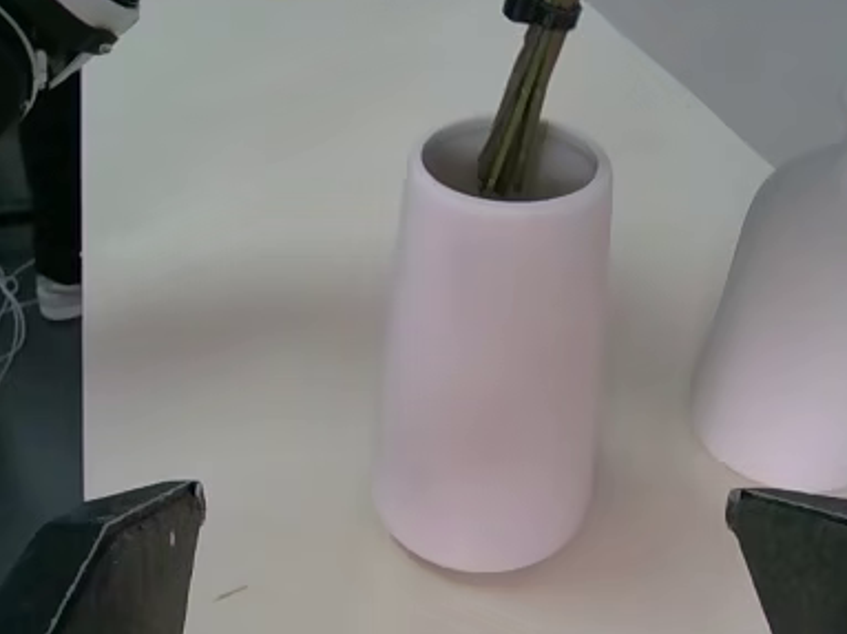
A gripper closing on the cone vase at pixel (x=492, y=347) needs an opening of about 6.6 centimetres.
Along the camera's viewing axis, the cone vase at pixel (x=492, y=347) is 24.4 centimetres out.
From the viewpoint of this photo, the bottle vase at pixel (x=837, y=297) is 27.6 centimetres away.
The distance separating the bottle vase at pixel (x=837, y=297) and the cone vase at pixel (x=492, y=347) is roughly 11.9 centimetres.
